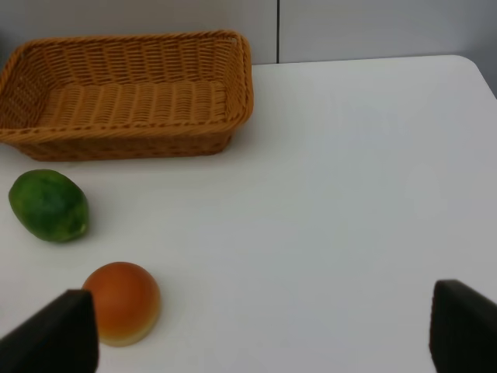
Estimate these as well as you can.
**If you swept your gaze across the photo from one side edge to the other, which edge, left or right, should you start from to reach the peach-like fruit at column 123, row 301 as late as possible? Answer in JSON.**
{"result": "right"}

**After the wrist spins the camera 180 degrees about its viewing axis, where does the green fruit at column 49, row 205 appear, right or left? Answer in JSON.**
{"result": "right"}

